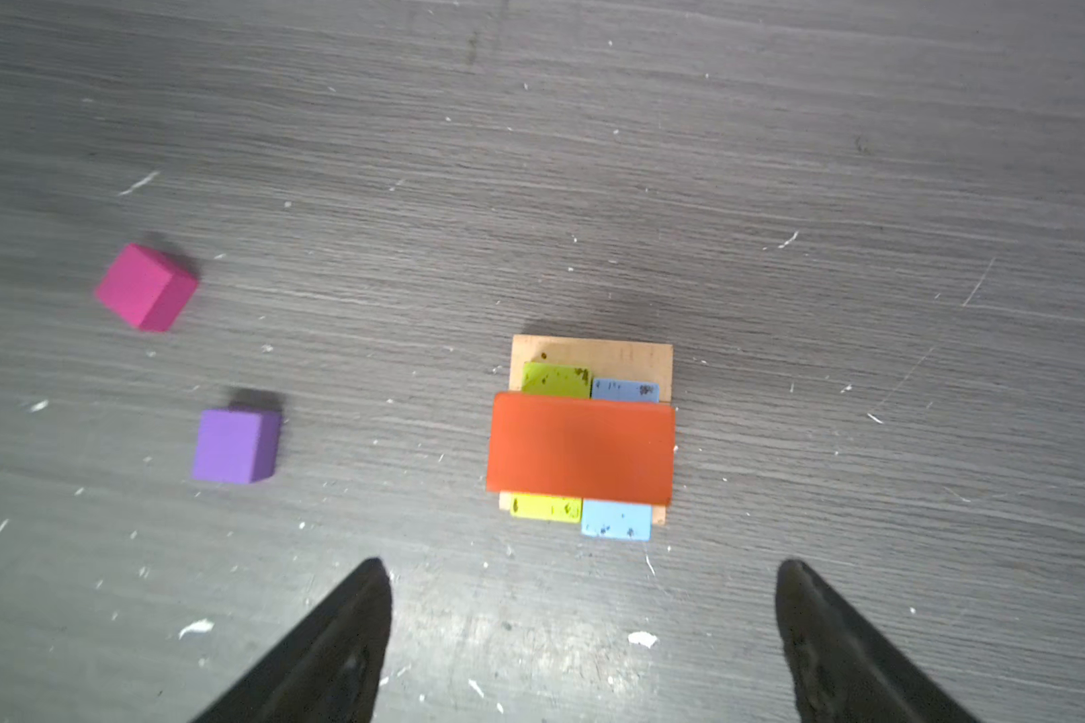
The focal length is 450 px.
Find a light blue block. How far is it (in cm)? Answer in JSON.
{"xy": [609, 519], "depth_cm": 18.7}
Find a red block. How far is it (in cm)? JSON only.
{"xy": [148, 287], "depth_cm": 22.4}
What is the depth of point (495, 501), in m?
0.22
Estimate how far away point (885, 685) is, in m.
0.06
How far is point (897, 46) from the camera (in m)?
0.23
